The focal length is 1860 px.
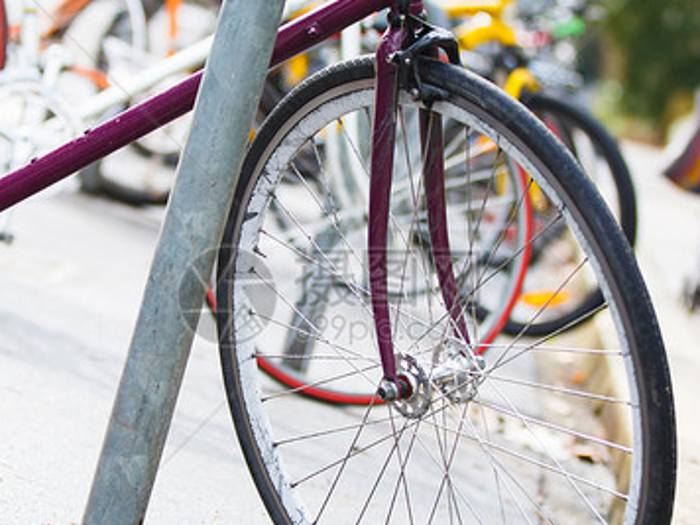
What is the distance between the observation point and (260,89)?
2.79 metres

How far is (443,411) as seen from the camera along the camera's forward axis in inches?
117

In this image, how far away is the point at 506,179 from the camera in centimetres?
340

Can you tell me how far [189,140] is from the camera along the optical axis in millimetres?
2724

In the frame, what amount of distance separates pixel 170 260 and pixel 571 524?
1.85 m

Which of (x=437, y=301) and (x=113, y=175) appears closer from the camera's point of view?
(x=437, y=301)

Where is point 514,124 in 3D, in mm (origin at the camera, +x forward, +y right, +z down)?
(2728, 240, -201)

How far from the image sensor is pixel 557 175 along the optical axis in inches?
106

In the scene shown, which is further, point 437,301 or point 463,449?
point 463,449

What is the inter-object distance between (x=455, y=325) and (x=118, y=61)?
390 centimetres

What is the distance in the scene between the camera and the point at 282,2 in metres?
2.75

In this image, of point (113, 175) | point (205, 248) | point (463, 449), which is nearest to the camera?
point (205, 248)

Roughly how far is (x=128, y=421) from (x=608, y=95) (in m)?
27.1

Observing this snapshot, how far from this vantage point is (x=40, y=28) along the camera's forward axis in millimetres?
6087

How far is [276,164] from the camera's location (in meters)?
2.99

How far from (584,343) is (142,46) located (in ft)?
6.14

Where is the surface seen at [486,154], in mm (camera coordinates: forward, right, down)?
(3055, 223, -177)

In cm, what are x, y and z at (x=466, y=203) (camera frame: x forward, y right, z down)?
(329, 21, -10)

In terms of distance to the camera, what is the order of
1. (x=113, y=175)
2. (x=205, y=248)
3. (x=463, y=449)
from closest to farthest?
1. (x=205, y=248)
2. (x=463, y=449)
3. (x=113, y=175)

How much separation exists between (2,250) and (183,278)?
2.97 m

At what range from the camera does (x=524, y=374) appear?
18.8 ft

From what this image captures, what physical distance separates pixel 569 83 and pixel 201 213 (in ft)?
20.3
